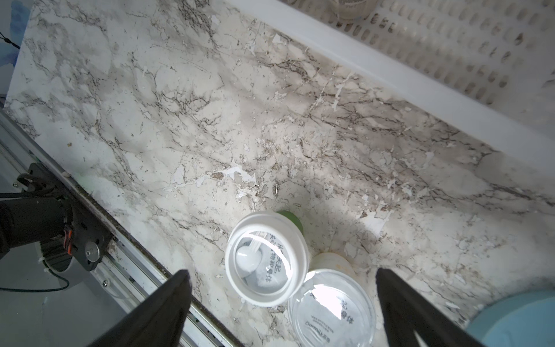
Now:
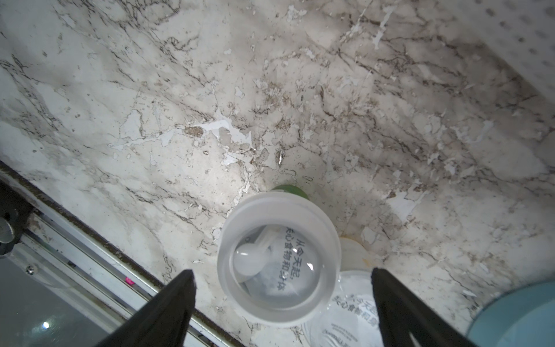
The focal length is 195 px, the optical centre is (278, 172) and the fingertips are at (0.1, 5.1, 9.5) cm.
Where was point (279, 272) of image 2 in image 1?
[267, 268]
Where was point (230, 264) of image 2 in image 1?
[234, 262]
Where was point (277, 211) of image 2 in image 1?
[263, 222]
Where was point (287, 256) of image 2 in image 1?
[273, 257]
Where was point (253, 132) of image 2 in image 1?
[256, 173]
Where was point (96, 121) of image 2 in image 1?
[157, 173]
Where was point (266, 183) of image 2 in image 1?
[267, 210]
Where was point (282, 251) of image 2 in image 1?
[269, 253]
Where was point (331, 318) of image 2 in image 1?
[311, 311]
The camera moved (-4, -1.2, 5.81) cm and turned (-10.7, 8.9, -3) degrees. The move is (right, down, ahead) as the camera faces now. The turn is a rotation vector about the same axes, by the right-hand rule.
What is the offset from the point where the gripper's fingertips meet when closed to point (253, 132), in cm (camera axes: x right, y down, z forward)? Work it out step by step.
Same point in image 1: (256, 173)
Lens distortion: small
Without the rotation = (256, 173) rotated by (10.7, -8.9, 3) degrees = (225, 134)
Parallax in x = 225 - 253 = -28 px
Pixels from centre = 225 - 278 = -53 px
Depth = (focal length × move right - pixels from centre × move ahead) / parallax = (195 × (-4) - (-53) × 5.81) / (-28) = (-780 - (-307.93)) / (-28) = -472.07 / (-28) = 16.9 cm
Right of the camera ≈ -2.2 cm
Down from the camera ≈ -3.2 cm
From the fingertips = (right, down, depth) - fingertips = (-2.2, -3.2, 16.9) - (0.1, 5.1, 9.5) = (-2.3, -8.3, 7.4) cm
Is that point where the fingertips would close? no
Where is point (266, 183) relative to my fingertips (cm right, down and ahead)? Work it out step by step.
Same point in image 1: (267, 210)
Lens distortion: small
Without the rotation = (267, 210) rotated by (10.7, -8.9, 3) degrees = (235, 172)
Parallax in x = 235 - 266 = -31 px
Pixels from centre = 235 - 278 = -43 px
Depth = (focal length × move right - pixels from centre × move ahead) / parallax = (195 × (-4) - (-43) × 5.81) / (-31) = (-780 - (-249.83)) / (-31) = -530.17 / (-31) = 17.1 cm
Right of the camera = (x - centre x) × depth / focal length = (266 - 278) × 17.1 / 195 = -1.1 cm
Down from the camera = (y - centre y) × depth / focal length = (183 - 172) × 17.1 / 195 = 1.0 cm
From the fingertips = (right, down, depth) - fingertips = (-1.1, 1.0, 17.1) - (0.1, 5.1, 9.5) = (-1.2, -4.1, 7.6) cm
Is that point where the fingertips would close? no
